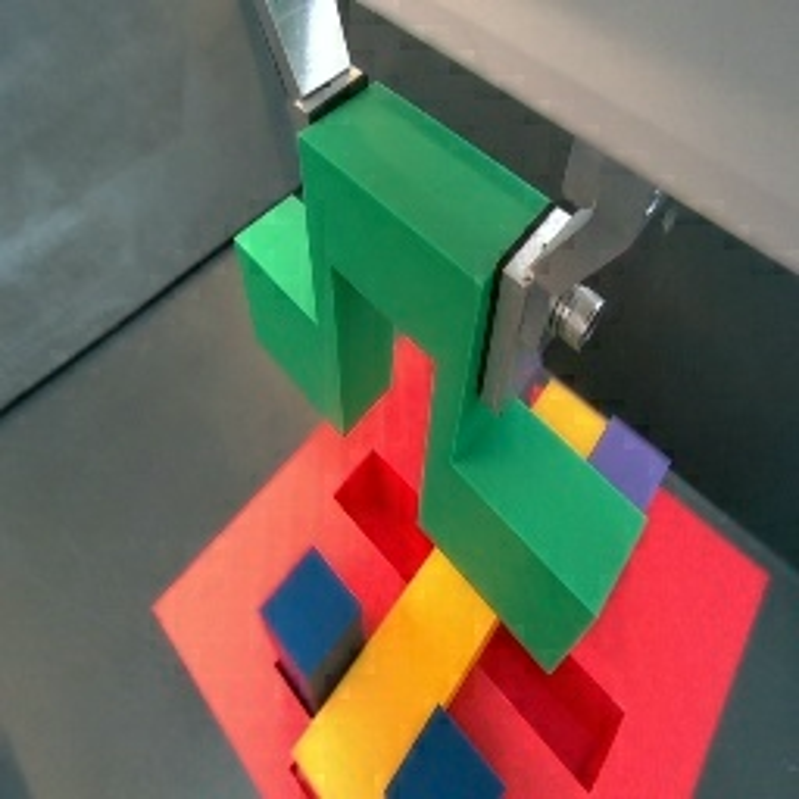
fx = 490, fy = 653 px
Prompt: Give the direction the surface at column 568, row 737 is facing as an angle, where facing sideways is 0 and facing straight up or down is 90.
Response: 88°

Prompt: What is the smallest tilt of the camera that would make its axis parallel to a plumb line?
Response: 37°

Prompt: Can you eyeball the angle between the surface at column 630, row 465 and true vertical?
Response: 89°

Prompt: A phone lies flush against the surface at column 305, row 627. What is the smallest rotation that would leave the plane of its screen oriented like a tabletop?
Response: 1°

